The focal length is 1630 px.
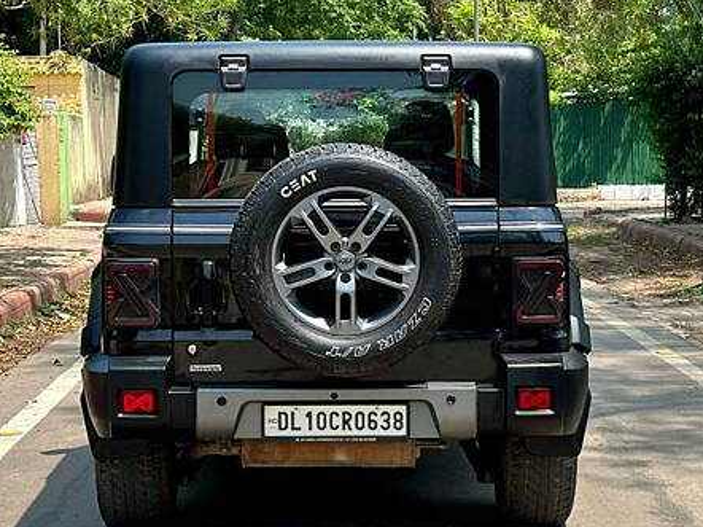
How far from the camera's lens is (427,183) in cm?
574

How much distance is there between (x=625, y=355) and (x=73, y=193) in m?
21.8

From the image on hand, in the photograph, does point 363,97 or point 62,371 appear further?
point 62,371

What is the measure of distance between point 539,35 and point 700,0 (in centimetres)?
2891

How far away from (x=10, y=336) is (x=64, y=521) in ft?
22.4

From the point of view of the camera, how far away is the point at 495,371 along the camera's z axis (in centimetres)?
596

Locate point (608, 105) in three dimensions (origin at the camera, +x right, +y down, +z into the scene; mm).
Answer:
(6482, -3975, 41165)

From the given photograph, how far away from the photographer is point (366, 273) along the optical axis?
573cm

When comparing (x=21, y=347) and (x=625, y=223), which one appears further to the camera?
(x=625, y=223)

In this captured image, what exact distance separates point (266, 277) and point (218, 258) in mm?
283

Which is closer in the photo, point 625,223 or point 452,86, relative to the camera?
point 452,86

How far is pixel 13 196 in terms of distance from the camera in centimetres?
2707

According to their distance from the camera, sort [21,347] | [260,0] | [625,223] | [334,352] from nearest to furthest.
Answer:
[334,352]
[21,347]
[625,223]
[260,0]

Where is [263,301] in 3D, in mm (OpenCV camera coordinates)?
(-308, 133, 5681)

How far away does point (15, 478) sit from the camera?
765 centimetres

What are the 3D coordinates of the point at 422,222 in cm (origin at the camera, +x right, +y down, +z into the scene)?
(25, -14, 568)

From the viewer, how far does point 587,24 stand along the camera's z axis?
38827 mm

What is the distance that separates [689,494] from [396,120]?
217 centimetres

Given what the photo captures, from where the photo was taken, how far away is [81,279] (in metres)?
18.3

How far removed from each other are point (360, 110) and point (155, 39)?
32.1 meters

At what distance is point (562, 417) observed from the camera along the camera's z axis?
19.6 feet

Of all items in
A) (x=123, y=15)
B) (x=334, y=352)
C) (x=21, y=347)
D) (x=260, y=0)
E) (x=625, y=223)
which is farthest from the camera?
(x=260, y=0)

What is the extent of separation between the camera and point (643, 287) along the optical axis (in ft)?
56.9
